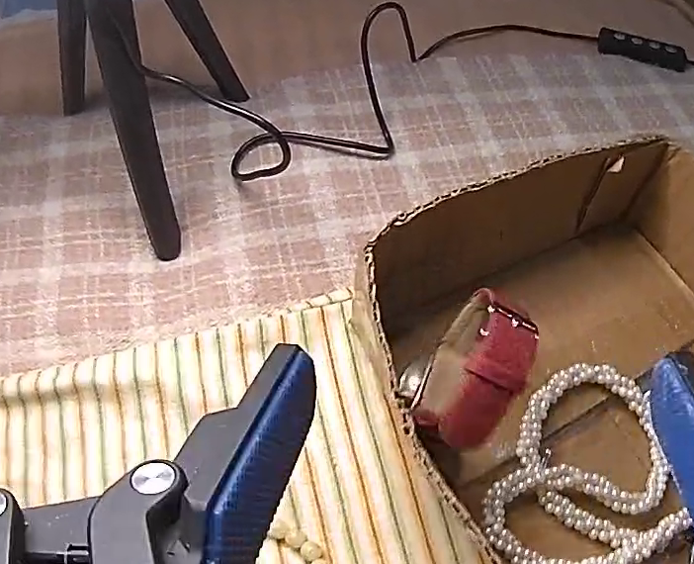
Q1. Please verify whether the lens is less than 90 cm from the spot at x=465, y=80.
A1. yes

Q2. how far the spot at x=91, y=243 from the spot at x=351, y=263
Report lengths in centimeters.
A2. 13.0 cm

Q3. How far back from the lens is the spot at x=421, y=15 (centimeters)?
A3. 38.9 cm

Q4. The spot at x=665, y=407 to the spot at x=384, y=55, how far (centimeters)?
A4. 31.3 cm

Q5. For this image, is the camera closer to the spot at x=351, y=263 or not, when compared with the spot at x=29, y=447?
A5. no

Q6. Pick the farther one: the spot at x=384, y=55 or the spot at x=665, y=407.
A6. the spot at x=384, y=55

